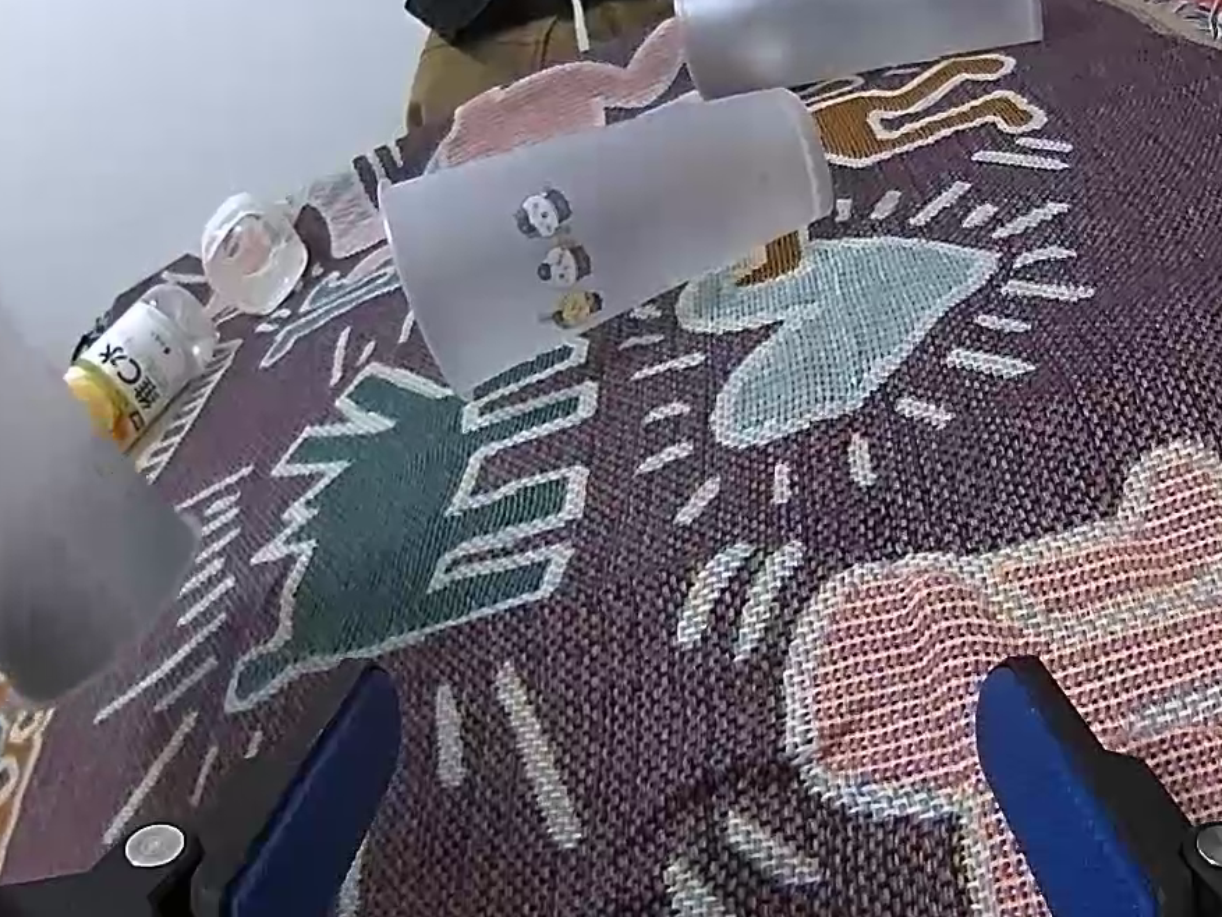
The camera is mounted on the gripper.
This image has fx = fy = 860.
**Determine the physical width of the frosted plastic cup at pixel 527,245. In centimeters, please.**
6.4 centimeters.

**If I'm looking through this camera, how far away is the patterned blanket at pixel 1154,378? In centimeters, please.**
19.4 centimeters.

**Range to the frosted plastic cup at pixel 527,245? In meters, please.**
0.274 meters.

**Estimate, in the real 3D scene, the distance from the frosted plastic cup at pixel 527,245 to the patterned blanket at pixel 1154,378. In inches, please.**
7.6 inches.

